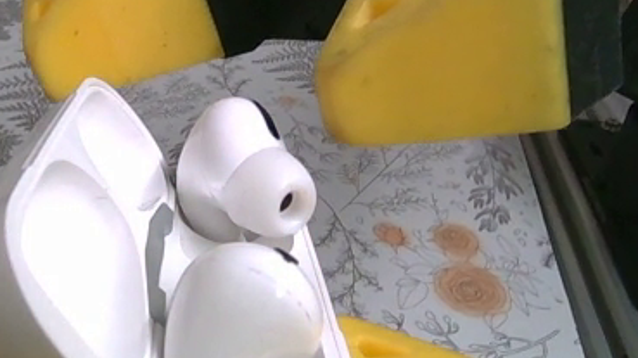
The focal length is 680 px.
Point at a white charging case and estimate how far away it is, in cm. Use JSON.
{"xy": [61, 279], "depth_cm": 5.9}
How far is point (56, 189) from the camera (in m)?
0.069
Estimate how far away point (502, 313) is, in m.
0.351
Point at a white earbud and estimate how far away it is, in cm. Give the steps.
Pixel: (242, 334)
Edges: (165, 338), (320, 338)
Span in the image = 320 − 165 = 155 px
Actual span ≈ 1.5 cm
Distance = focal length × actual span / span in the image = 680 × 1.5 / 155 = 6.6 cm
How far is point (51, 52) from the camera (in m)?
0.145
